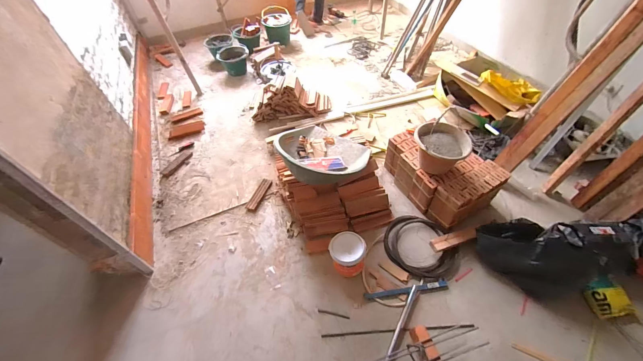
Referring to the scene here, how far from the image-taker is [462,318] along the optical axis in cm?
120.1

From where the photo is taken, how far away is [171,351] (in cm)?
113.4

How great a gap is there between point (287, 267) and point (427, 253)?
0.673 metres

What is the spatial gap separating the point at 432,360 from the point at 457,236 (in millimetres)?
557

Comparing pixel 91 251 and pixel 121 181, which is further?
pixel 121 181

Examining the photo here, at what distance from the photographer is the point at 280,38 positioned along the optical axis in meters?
2.564

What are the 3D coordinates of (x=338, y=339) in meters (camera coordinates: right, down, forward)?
(0.069, 0.648, 1.145)

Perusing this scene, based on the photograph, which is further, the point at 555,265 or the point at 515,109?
the point at 515,109

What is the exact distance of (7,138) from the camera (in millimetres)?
834

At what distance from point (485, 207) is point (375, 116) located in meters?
0.906

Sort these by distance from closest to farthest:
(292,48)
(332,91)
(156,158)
(156,158), (332,91), (292,48)

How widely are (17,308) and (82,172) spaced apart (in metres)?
0.784

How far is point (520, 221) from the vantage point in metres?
1.138

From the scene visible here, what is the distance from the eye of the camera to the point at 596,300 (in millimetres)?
1131

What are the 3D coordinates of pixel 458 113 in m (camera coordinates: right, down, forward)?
(0.833, -0.410, 1.715)

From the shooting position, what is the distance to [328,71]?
2320mm

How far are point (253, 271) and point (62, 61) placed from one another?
1252 millimetres

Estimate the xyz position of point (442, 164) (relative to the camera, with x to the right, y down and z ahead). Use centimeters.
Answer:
(58.3, -7.7, 136.1)

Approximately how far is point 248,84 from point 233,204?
1133 mm

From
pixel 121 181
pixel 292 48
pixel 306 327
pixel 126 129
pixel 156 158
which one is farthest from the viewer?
pixel 292 48

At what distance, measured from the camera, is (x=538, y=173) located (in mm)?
1590

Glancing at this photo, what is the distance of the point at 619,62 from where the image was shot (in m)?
1.093

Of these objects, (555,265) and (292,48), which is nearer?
(555,265)
